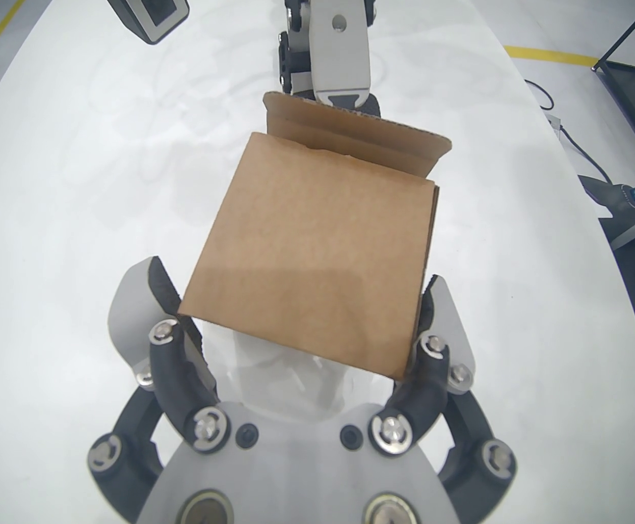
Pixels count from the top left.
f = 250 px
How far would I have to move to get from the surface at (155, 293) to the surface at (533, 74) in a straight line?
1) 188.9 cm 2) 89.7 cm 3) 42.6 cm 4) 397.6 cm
1

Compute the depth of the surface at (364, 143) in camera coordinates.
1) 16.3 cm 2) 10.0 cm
2

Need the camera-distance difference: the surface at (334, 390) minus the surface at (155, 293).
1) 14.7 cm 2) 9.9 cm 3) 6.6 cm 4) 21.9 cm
3

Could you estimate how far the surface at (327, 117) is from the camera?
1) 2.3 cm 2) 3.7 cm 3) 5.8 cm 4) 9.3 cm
4

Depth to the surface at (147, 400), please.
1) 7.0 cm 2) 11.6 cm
1

